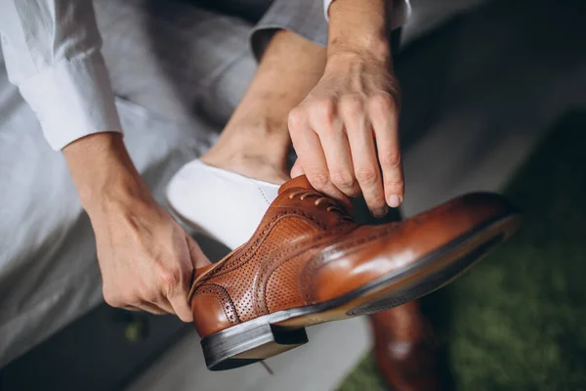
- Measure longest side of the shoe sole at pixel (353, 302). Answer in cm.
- 26.3 centimetres
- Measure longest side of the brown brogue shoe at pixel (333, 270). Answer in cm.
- 27.2 centimetres
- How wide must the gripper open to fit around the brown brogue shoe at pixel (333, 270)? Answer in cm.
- 12.0 centimetres
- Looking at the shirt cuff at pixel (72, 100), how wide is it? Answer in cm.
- 7.3 centimetres
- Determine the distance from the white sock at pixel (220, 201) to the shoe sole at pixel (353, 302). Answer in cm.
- 19.4 centimetres
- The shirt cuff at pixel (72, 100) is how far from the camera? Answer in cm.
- 71.1 centimetres
